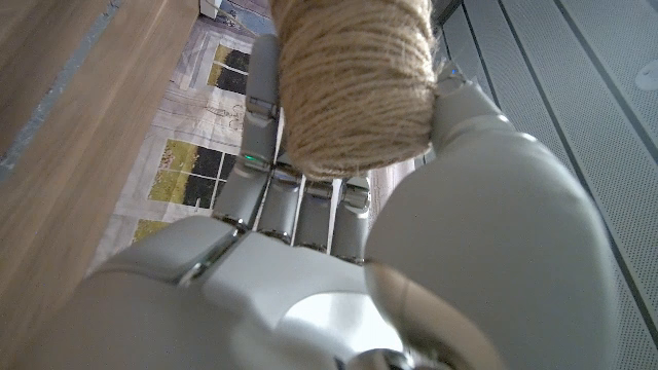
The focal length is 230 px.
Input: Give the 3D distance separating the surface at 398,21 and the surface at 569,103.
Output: ~153.4 cm
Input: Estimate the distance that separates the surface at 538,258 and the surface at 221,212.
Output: Roughly 9.6 cm in a straight line.
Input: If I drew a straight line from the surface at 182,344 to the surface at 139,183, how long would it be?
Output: That's roughly 60.8 cm.
